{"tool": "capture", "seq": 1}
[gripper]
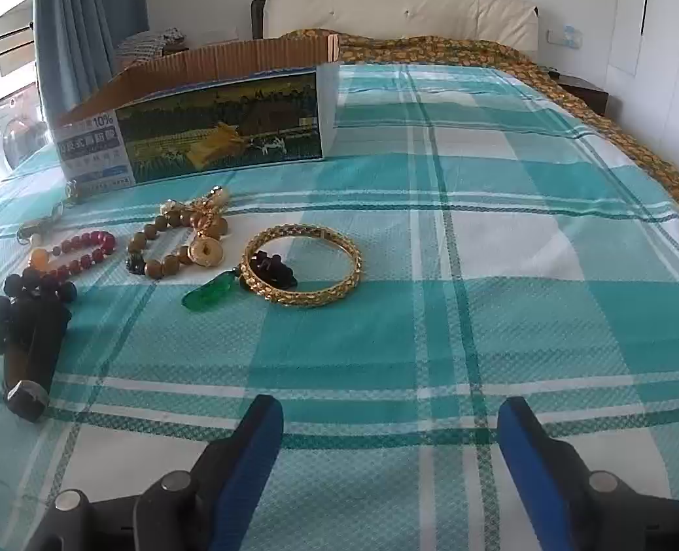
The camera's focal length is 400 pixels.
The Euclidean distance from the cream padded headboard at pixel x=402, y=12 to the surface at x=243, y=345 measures 238.5 centimetres.
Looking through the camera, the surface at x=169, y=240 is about 26.5 centimetres away.
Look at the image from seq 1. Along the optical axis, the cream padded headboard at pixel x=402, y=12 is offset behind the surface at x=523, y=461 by 186.8 centimetres.
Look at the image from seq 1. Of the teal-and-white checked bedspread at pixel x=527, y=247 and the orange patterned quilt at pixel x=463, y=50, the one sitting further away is the orange patterned quilt.
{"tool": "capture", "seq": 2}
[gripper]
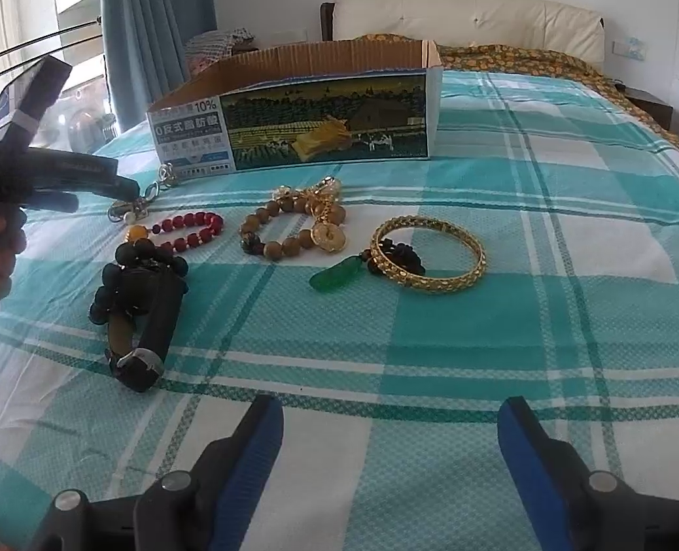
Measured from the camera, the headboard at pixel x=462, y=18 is 190.5 centimetres away.
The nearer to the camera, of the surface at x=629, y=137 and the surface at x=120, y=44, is the surface at x=629, y=137.
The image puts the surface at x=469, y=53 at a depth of 189.7 centimetres.
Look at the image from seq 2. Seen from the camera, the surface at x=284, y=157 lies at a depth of 36.6 centimetres.
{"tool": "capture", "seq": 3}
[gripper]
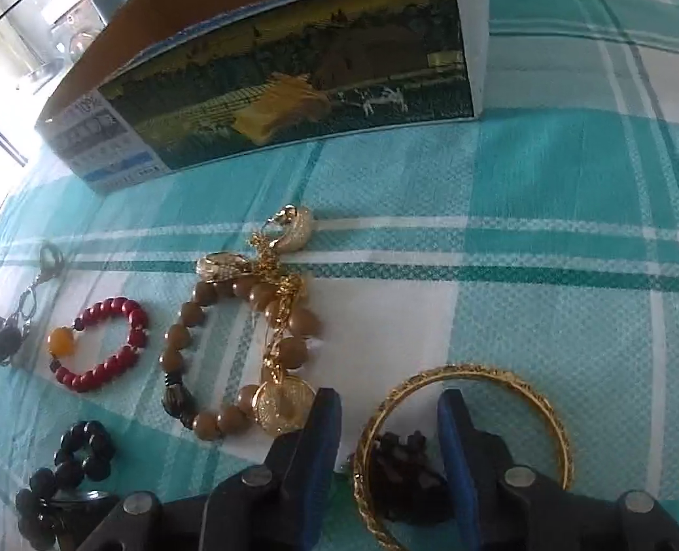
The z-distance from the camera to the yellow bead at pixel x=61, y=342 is 19.1 centimetres.
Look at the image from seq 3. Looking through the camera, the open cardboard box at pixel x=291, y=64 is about 16.2 centimetres away.
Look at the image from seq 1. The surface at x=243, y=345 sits 18.5 centimetres from the camera.
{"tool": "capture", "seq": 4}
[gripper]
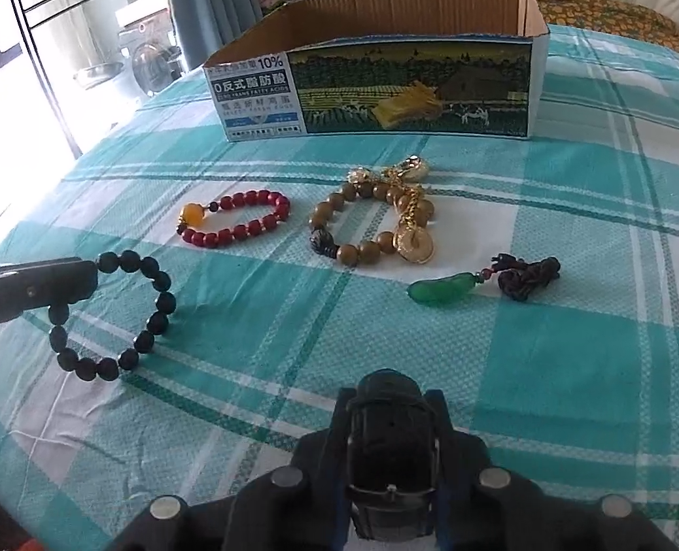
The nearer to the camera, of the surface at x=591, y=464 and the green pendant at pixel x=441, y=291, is the surface at x=591, y=464.
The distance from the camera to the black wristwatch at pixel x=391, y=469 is 8.8 centimetres.
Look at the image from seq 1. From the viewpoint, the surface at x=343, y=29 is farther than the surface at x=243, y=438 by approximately 193.4 centimetres.
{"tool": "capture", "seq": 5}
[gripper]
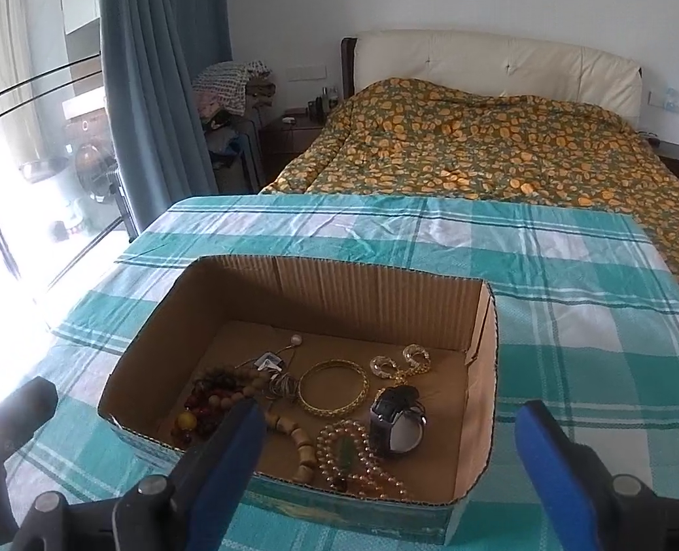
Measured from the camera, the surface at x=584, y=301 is 41.5 centimetres away.
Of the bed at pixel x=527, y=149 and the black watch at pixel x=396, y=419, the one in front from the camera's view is the black watch.
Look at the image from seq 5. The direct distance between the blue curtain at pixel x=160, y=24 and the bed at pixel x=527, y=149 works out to 179.6 centimetres.
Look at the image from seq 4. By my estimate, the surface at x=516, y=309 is 17.7 centimetres from the camera.
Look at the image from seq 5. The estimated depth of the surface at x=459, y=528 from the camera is 24.1 centimetres.
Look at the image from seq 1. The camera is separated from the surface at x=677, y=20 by 127.4 centimetres.
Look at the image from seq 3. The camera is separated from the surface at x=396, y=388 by 11.9 centimetres.
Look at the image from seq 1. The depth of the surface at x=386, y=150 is 35.7 centimetres.
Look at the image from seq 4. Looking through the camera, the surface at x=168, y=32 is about 199.6 centimetres away.
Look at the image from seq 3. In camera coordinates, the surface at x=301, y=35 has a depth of 14.7 centimetres.
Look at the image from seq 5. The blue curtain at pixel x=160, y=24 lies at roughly 145.6 centimetres from the camera.
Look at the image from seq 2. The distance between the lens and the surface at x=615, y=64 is 192.2 centimetres.
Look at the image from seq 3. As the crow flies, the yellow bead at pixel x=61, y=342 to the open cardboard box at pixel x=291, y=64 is 19.3 centimetres.
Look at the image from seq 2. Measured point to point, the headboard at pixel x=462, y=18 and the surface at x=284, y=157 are 219.8 centimetres apart.
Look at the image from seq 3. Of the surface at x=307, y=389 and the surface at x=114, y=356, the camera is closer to the surface at x=307, y=389.
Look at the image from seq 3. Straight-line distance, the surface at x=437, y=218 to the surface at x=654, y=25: 24.0 centimetres.
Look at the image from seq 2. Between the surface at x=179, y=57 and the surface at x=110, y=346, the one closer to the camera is the surface at x=110, y=346.
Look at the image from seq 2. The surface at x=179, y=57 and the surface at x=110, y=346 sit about 210.2 centimetres from each other.
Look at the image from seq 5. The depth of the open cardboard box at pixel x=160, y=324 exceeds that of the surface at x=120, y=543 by 29.2 centimetres.
